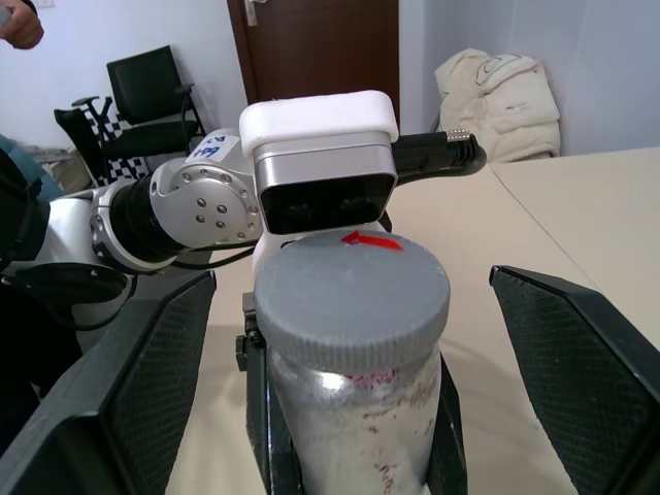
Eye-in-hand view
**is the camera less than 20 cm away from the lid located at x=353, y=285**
Yes.

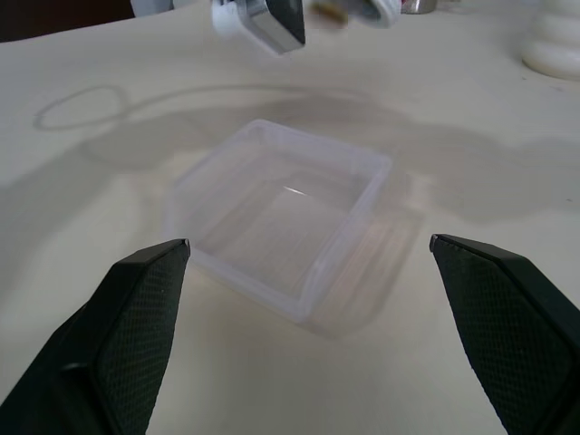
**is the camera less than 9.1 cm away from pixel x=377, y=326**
No.

